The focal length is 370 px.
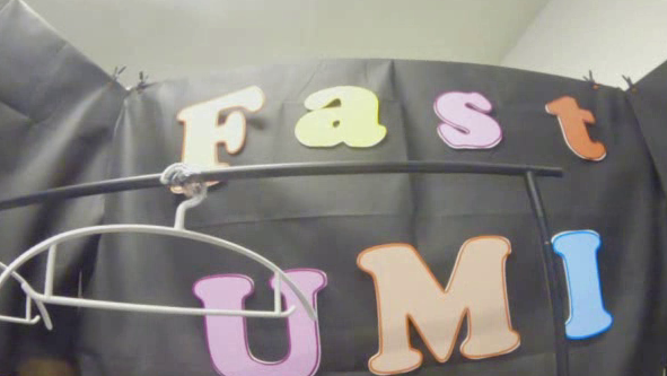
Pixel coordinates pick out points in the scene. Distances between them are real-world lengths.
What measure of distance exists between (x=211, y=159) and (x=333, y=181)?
322mm

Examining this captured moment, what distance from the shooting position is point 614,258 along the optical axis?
0.693m

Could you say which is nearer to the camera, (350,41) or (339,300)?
(339,300)

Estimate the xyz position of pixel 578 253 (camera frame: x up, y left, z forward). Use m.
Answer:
(-0.148, -0.574, 0.696)

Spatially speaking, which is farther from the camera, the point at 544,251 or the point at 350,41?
the point at 350,41

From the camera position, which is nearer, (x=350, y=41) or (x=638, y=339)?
(x=638, y=339)

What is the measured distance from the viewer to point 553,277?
37.9 centimetres

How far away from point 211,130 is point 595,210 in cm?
104.2

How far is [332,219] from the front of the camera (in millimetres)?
775

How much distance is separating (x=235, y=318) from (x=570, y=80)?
139.7 centimetres

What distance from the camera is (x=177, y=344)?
656 millimetres

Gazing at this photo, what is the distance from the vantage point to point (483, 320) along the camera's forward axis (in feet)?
2.114

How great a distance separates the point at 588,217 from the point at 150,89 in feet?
4.561

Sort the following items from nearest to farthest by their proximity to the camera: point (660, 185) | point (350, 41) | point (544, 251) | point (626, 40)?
point (544, 251) → point (660, 185) → point (626, 40) → point (350, 41)

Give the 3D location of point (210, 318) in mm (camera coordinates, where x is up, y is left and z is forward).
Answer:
(-302, 272, 694)

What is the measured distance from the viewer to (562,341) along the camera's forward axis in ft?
1.116

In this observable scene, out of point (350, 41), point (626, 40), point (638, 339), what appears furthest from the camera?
point (350, 41)

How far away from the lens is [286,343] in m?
0.662

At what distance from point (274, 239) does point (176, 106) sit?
608 mm

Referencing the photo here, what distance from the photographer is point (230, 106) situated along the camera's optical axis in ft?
3.158

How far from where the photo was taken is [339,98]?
38.75 inches

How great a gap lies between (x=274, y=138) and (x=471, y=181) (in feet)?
1.634

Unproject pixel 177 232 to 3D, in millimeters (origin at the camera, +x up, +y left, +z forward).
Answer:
(-48, 175, 375)
